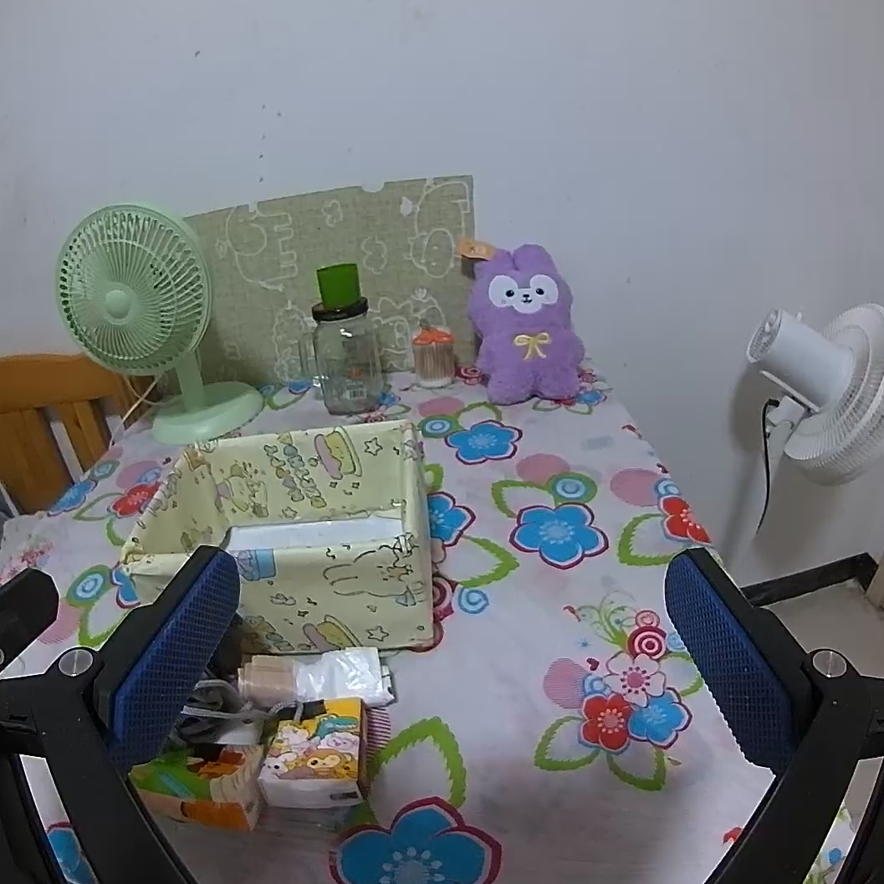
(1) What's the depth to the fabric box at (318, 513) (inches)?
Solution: I'd say 16.8 inches.
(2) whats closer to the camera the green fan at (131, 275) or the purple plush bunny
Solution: That's the green fan.
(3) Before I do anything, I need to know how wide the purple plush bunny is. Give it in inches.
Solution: 4.7 inches wide.
